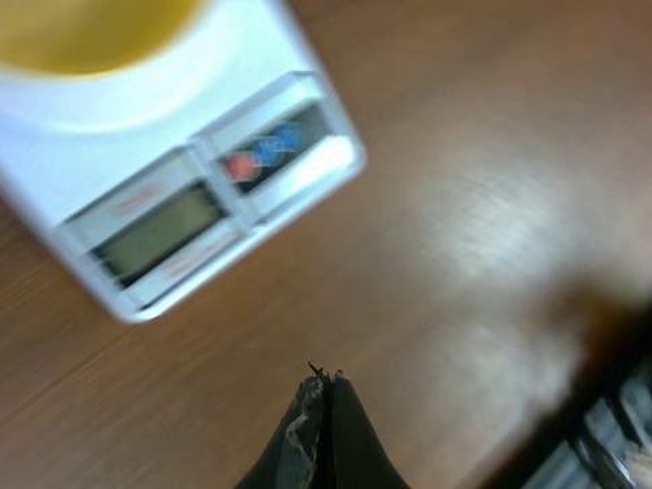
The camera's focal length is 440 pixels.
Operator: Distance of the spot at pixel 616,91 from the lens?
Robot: 33.5 cm
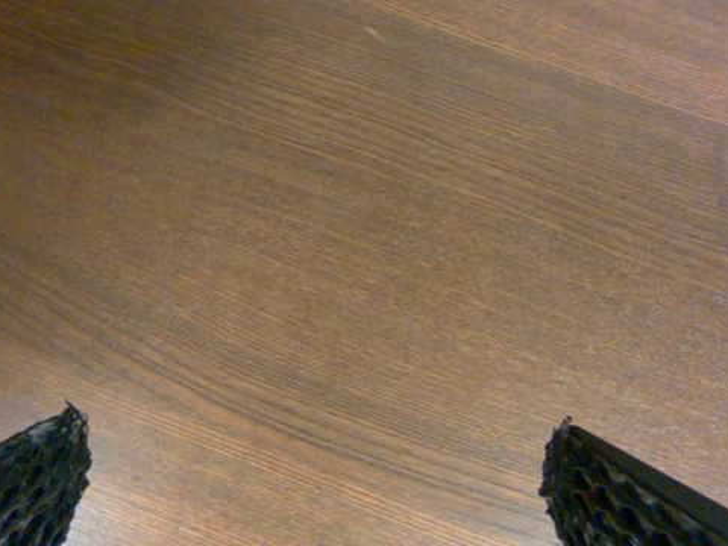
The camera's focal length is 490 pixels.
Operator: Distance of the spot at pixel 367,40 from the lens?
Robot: 32.2 cm
